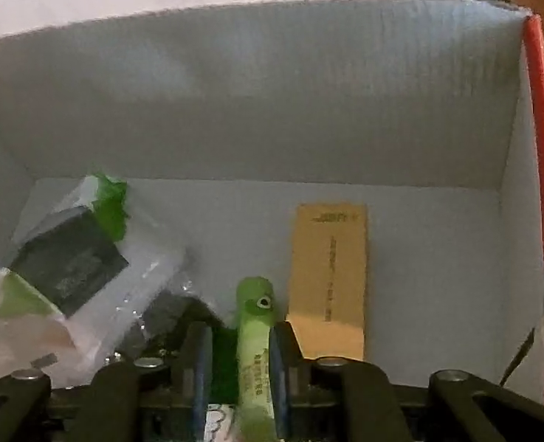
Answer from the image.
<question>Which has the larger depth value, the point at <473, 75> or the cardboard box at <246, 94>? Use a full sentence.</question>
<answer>Of the point at <473, 75> and the cardboard box at <246, 94>, the more distant from the viewpoint is the cardboard box at <246, 94>.</answer>
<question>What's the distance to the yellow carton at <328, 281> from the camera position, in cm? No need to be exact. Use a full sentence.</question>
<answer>The yellow carton at <328, 281> has a depth from the camera of 21 cm.</answer>
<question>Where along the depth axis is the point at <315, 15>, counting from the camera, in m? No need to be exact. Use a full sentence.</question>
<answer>The point at <315, 15> has a depth from the camera of 0.19 m.</answer>
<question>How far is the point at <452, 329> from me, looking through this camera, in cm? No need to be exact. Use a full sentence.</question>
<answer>The camera is separated from the point at <452, 329> by 22 cm.</answer>
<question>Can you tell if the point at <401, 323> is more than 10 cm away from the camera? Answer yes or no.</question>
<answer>yes</answer>
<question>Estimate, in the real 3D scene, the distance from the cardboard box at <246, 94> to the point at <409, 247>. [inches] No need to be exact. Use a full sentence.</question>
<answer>The real-world distance between the cardboard box at <246, 94> and the point at <409, 247> is approximately 4 in.</answer>
